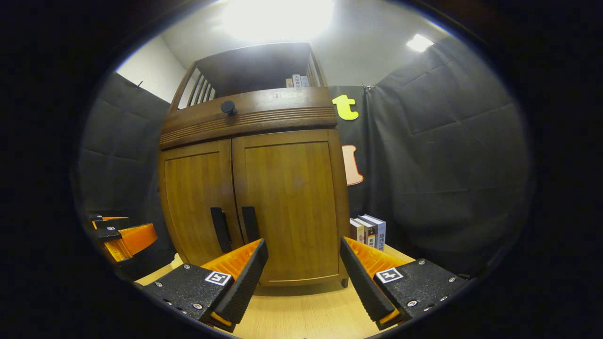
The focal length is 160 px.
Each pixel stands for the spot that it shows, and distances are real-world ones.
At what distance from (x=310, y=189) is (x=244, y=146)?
0.204 m

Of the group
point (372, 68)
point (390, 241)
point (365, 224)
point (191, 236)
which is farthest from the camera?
point (372, 68)

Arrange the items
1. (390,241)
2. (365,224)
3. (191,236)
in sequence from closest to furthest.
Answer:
(191,236) → (365,224) → (390,241)

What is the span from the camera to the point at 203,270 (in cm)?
6.4

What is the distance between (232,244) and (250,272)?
1.005 ft

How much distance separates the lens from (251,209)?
1.040 feet

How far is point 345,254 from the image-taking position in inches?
4.77

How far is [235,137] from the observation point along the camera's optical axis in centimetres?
35.5

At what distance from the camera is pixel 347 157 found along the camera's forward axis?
1096 millimetres

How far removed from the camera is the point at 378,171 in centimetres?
100.9

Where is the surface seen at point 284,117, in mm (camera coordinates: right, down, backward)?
(-47, -165, -367)

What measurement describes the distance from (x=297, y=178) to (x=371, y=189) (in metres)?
0.896

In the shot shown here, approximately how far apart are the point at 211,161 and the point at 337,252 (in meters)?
0.438

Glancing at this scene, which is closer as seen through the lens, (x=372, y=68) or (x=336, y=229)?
(x=336, y=229)

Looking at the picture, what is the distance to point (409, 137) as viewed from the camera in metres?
0.719

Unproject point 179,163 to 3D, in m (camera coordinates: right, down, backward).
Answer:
(-0.361, -0.033, -0.335)

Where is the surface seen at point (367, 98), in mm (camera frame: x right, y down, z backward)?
(595, -774, -1128)

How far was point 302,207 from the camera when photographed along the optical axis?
1.171 ft

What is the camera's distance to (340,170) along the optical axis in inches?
14.43

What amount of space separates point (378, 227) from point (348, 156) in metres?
0.745

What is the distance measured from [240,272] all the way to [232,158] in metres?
0.325

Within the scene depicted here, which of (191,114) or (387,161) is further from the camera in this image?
(387,161)
